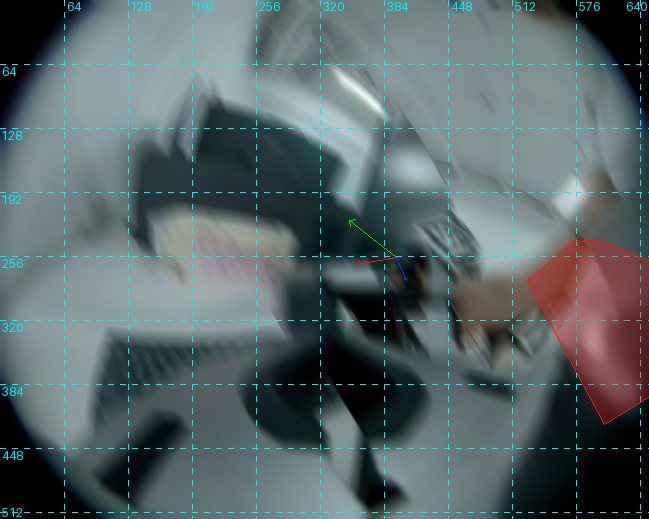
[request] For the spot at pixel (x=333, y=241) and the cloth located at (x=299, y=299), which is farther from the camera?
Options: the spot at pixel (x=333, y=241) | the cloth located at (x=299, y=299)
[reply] the spot at pixel (x=333, y=241)
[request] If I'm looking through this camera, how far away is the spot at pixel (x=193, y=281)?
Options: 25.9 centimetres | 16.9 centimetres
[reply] 25.9 centimetres
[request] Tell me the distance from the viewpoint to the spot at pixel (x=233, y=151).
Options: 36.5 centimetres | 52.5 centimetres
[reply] 36.5 centimetres
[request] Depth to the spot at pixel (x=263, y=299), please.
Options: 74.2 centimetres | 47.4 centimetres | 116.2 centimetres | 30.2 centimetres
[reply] 30.2 centimetres
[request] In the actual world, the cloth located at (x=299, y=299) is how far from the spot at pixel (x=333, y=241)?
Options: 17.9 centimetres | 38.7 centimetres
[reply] 38.7 centimetres
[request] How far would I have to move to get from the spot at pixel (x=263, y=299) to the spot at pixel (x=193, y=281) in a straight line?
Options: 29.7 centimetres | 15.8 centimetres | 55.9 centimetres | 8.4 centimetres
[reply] 15.8 centimetres
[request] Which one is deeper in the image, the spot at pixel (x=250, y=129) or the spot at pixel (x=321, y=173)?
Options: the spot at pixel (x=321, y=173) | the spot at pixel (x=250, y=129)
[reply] the spot at pixel (x=321, y=173)
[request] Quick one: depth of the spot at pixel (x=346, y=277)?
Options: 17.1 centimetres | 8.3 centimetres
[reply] 17.1 centimetres
